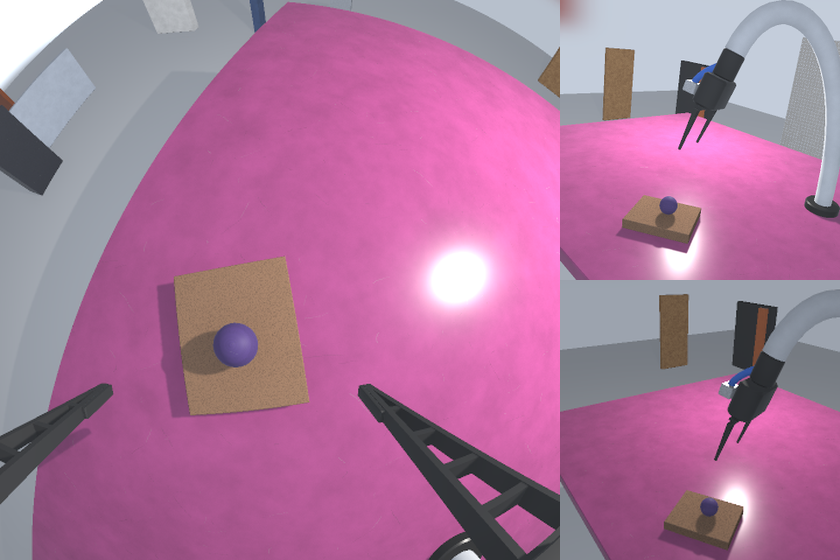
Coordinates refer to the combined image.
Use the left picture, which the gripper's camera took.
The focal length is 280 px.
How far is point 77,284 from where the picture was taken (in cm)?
105.8

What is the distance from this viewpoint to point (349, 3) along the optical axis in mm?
1102

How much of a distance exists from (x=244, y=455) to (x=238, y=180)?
31.7cm

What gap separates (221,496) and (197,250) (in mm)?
285

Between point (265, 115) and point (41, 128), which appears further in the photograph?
point (41, 128)

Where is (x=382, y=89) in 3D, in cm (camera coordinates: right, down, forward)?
(17.2, -30.7, 36.0)

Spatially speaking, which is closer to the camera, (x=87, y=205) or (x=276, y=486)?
(x=276, y=486)

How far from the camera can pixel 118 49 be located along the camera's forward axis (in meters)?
1.560

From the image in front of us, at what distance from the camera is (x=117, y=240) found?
0.315 metres

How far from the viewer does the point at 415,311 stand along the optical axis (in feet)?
0.923

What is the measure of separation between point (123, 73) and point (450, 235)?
2.280 meters

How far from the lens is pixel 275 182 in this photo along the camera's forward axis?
322 millimetres

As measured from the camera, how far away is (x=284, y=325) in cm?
26.2

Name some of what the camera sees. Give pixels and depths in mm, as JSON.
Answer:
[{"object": "box", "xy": [253, 307], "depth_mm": 267}, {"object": "ball", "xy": [235, 344], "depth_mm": 221}]

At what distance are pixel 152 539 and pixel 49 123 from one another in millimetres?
2195

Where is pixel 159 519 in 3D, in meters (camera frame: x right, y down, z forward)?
(-0.141, 0.298, 0.230)

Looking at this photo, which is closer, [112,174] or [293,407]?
[293,407]

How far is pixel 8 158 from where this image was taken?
0.867 m
